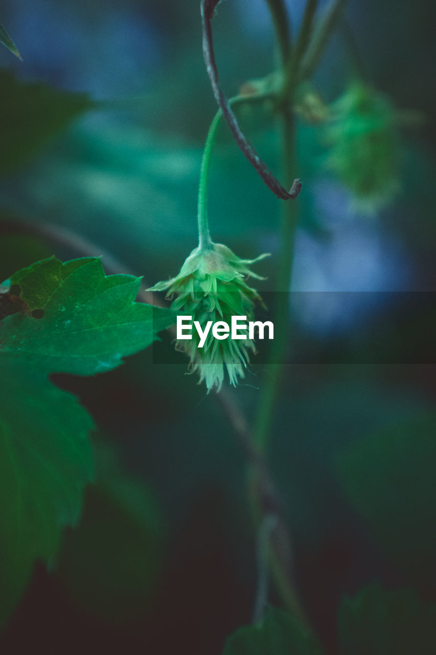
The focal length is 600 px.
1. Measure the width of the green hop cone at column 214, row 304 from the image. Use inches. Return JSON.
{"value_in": 0.8}
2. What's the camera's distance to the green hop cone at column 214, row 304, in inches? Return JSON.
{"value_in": 4.4}
